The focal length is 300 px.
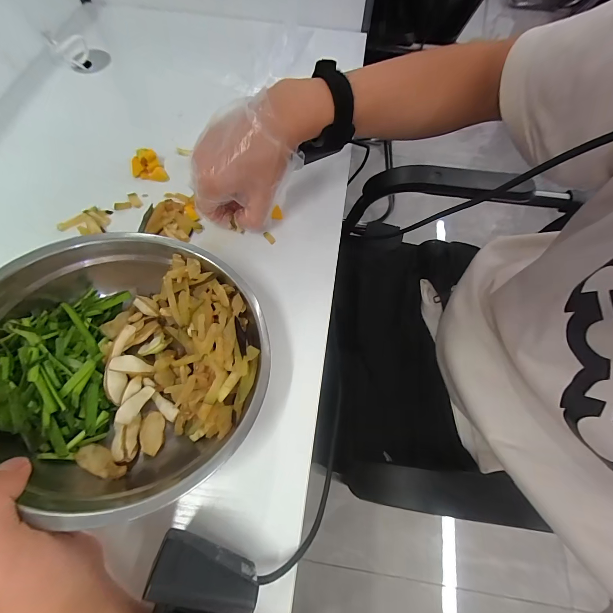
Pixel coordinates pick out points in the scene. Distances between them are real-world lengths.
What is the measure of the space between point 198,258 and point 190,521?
0.689ft

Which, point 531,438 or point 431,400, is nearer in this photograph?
point 531,438

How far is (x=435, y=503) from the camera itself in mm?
312

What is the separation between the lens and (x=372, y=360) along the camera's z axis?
469 millimetres

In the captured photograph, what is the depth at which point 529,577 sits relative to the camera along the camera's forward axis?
2.507 feet

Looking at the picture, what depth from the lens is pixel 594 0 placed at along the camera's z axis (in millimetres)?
1319

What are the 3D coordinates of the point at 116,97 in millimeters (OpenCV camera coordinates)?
(-331, -364, 519)

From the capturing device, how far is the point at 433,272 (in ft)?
1.549

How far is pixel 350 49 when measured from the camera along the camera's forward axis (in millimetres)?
519

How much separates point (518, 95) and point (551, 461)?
31.6 cm

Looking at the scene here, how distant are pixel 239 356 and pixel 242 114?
0.679ft

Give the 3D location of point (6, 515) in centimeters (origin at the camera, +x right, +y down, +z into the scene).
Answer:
(-14.1, 9.8, 14.0)

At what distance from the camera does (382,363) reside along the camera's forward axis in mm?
467

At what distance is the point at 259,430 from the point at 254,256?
17.5cm

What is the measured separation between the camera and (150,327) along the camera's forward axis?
266 millimetres

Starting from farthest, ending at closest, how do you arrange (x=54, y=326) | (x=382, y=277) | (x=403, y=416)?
(x=382, y=277) > (x=403, y=416) > (x=54, y=326)

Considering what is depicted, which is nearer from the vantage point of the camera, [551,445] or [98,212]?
[551,445]

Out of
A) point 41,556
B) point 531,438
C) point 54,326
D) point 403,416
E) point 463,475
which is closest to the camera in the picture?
point 41,556

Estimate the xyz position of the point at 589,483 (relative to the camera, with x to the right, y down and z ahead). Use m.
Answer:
(0.204, 0.127, 0.214)

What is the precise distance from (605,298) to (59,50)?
27.40 inches

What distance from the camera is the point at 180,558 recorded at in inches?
7.62

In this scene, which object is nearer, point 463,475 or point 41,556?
point 41,556

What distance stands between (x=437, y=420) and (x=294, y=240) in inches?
12.59
